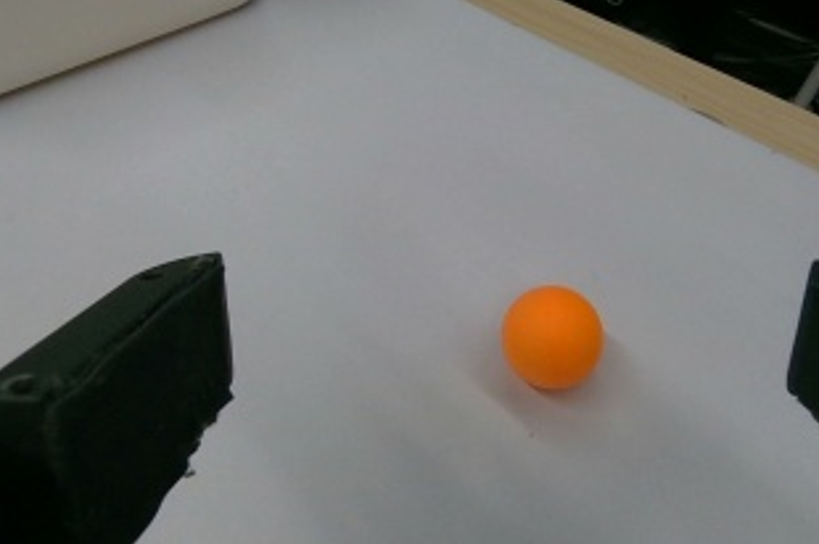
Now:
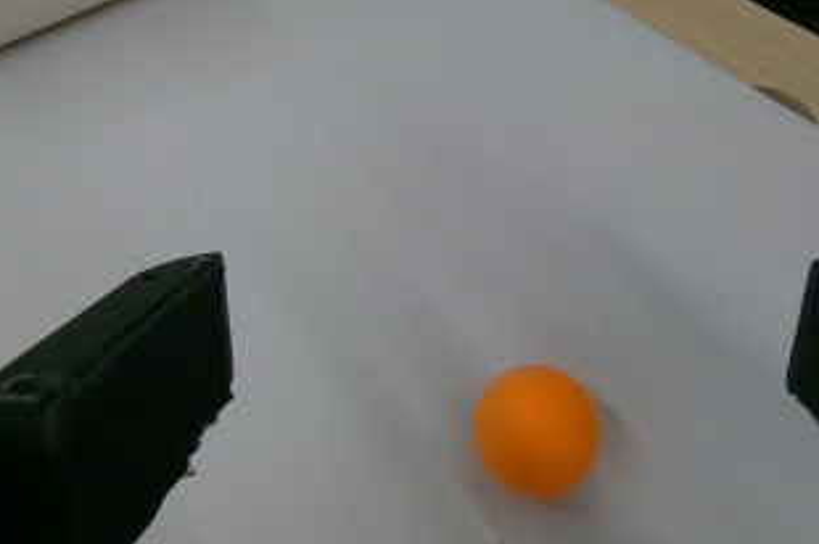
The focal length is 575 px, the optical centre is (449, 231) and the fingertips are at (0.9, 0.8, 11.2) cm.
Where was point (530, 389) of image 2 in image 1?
[549, 300]
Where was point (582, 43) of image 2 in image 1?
[544, 75]
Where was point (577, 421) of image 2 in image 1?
[586, 324]
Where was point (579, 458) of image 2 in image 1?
[589, 354]
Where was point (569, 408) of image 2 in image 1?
[580, 314]
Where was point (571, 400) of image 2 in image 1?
[582, 309]
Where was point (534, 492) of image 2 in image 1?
[556, 382]
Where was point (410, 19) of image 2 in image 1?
[400, 59]
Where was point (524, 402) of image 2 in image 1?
[545, 310]
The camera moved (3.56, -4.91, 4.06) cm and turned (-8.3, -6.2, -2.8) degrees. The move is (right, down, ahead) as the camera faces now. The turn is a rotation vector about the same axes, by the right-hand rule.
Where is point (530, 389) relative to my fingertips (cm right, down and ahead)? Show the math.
In image 1: (549, 300)
Lens distortion: small
With the camera's turn undone = (549, 300) rotated by (8.3, 6.2, 2.8) degrees = (612, 223)
Disparity in y = 223 - 389 = -166 px
Pixels from centre = 223 - 231 = -8 px
Depth = (focal length * move down - pixels from centre * move ahead) / disparity = (575 * (-4.91) - (-8) * 4.06) / (-166) = (-2823.25 - (-32.48)) / (-166) = -2790.77 / (-166) = 16.8 cm
Right of the camera = (x - centre x) * depth / focal length = (530 - 449) * 16.8 / 575 = 2.4 cm
Down from the camera = (y - centre y) * depth / focal length = (389 - 231) * 16.8 / 575 = 4.6 cm
Offset = (right, down, depth) - fingertips = (2.4, 4.6, 16.8) - (0.9, 0.8, 11.2) = (1.5, 3.8, 5.6) cm
Is that point where the fingertips would close? no
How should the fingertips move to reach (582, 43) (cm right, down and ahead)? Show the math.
In image 1: (544, 75)
Lens distortion: small
With the camera's turn undone = (544, 75) rotated by (8.3, 6.2, 2.8) degrees = (627, -17)
Disparity in y = -17 - 43 = -60 px
Pixels from centre = -17 - 231 = -248 px
Depth = (focal length * move down - pixels from centre * move ahead) / disparity = (575 * (-4.91) - (-248) * 4.06) / (-60) = (-2823.25 - (-1006.88)) / (-60) = -1816.37 / (-60) = 30.3 cm
Right of the camera = (x - centre x) * depth / focal length = (582 - 449) * 30.3 / 575 = 7.0 cm
Down from the camera = (y - centre y) * depth / focal length = (43 - 231) * 30.3 / 575 = -9.9 cm
Offset = (right, down, depth) - fingertips = (7.0, -9.9, 30.3) - (0.9, 0.8, 11.2) = (6.1, -10.7, 19.1) cm
Is that point where the fingertips would close? no
